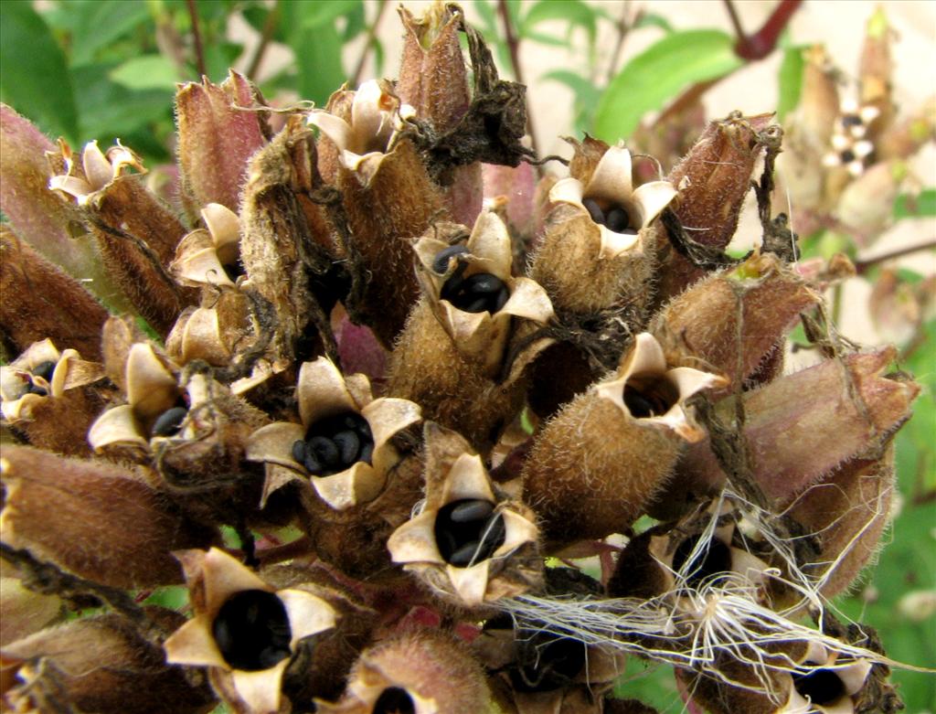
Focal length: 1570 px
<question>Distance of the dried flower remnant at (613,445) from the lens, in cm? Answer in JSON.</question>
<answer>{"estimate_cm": 7}</answer>
